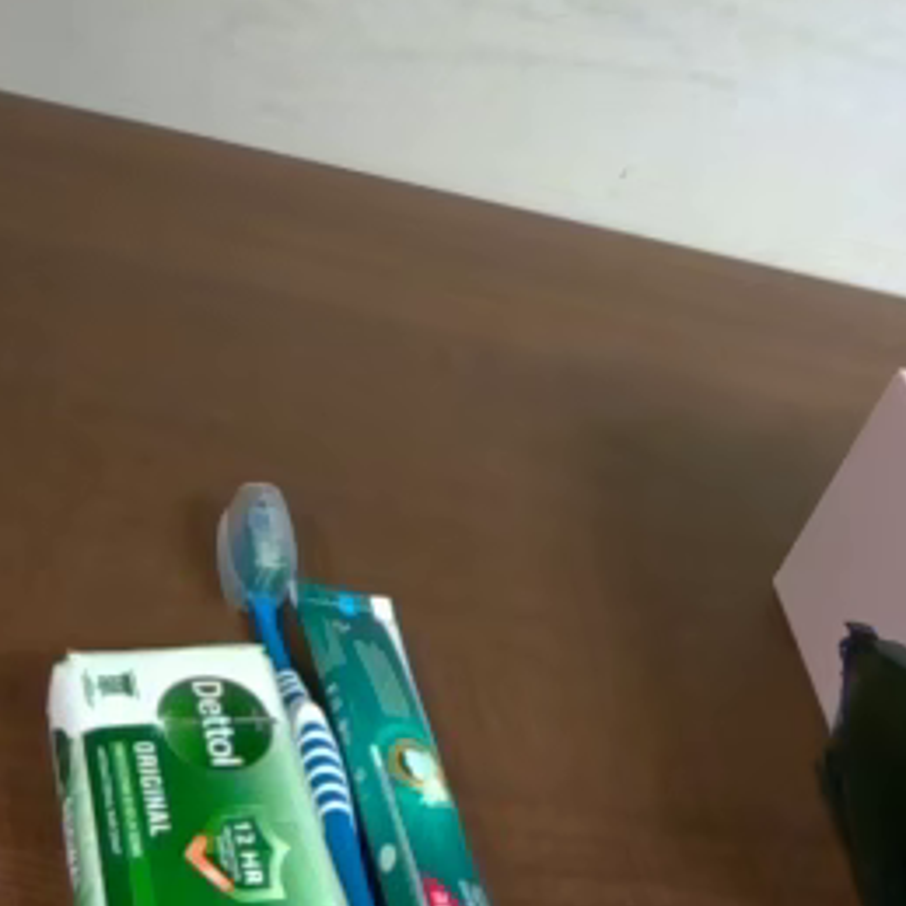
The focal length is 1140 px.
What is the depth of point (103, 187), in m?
0.551
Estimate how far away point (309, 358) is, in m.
0.460
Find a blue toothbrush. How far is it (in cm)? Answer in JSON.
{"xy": [257, 550], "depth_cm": 33.0}
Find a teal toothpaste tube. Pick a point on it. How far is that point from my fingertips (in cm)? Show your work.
Where the fingertips would meet: pixel (280, 709), depth ≈ 9.5 cm
Teal toothpaste tube: pixel (404, 795), depth ≈ 27.0 cm
Forward = object depth - fingertip depth = 27.0 - 9.5 = 17.5 cm
Right of the fingertips ≈ 2.8 cm
Down from the fingertips ≈ 8.3 cm
Total distance = √(forward² + right² + down²) = √(17.5² + 2.8² + 8.3²) = 19.6 cm
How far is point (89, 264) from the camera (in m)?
0.487
